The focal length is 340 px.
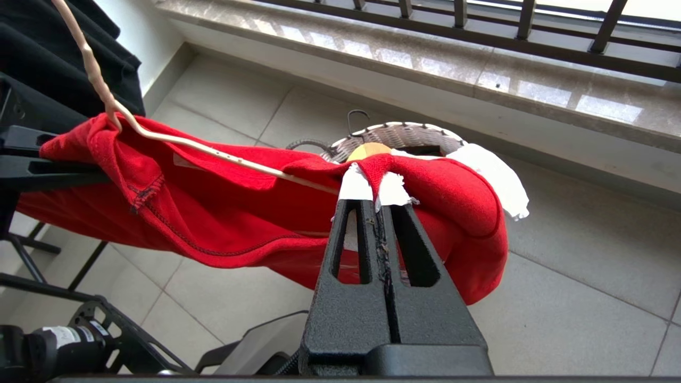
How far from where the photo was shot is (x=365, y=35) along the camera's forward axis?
88.2 cm

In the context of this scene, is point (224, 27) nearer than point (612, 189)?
No

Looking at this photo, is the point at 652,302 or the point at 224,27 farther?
the point at 224,27

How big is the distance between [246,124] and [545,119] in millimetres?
984

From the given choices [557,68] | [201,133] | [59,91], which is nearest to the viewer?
[59,91]

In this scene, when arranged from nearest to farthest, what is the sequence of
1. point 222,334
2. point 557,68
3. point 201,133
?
point 557,68 → point 222,334 → point 201,133

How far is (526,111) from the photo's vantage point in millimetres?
707

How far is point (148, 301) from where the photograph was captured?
3.836ft

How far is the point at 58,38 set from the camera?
1.870ft

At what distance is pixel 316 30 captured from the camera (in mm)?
951

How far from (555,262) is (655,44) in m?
0.477

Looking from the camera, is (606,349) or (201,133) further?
(201,133)

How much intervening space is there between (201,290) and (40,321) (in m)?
0.736

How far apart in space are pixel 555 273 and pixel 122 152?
0.894 metres

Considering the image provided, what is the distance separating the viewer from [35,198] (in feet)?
0.910

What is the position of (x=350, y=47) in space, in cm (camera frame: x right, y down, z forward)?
(2.2, -37.2, 88.6)

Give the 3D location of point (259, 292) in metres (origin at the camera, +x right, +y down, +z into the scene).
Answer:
(-0.248, 0.304, 1.039)

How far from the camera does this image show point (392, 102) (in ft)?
3.313

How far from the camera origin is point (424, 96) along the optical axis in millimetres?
883

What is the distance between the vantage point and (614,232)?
31.02 inches

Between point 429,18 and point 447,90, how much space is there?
16.3 centimetres

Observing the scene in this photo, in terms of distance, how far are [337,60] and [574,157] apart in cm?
63.1

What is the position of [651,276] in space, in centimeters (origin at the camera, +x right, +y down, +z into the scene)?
(67.0, 18.5, 73.7)
